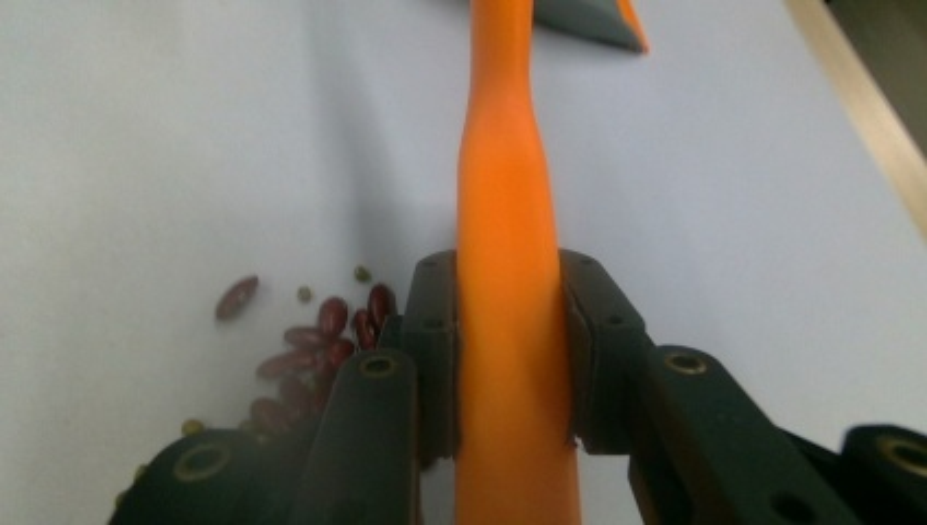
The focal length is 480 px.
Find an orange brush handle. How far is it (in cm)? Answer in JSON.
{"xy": [517, 458], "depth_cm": 7.5}
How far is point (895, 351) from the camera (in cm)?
22.1
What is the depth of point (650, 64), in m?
0.267
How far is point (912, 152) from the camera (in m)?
0.345
